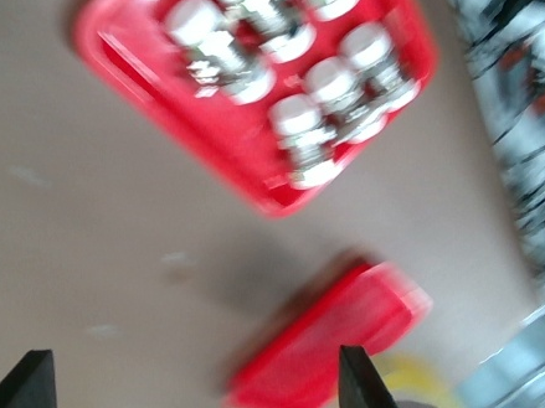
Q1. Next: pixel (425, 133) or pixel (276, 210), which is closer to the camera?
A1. Pixel (276, 210).

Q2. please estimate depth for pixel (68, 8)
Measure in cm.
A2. 35.1 cm.

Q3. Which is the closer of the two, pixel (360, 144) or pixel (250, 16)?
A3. Pixel (250, 16).

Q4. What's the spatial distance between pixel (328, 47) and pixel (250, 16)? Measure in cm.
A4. 11.1 cm.

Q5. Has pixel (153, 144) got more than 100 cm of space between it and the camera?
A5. No.

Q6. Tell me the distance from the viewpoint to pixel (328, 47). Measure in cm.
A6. 48.6 cm.

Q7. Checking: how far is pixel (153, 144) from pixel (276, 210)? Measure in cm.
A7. 17.1 cm.

